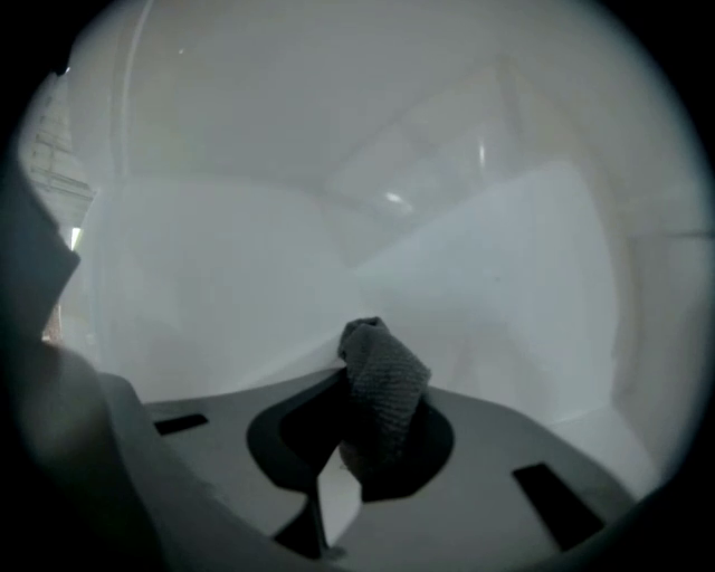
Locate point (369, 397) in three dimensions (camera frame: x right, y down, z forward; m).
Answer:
(0.006, 0.060, 0.080)

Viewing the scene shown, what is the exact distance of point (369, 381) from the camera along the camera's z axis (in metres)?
0.083

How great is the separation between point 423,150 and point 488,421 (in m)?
0.153

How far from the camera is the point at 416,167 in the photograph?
0.100 meters

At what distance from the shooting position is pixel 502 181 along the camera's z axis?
7.1 centimetres

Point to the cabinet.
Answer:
(222, 268)

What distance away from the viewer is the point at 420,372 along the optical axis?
0.080 metres

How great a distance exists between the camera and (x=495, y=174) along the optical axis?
2.84 inches

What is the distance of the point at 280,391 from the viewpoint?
69 millimetres

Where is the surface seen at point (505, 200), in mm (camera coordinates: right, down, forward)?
(85, -49, 73)

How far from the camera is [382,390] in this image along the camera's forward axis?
79mm

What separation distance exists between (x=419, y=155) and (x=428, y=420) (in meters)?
0.157

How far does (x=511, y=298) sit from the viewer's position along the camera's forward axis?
0.264ft
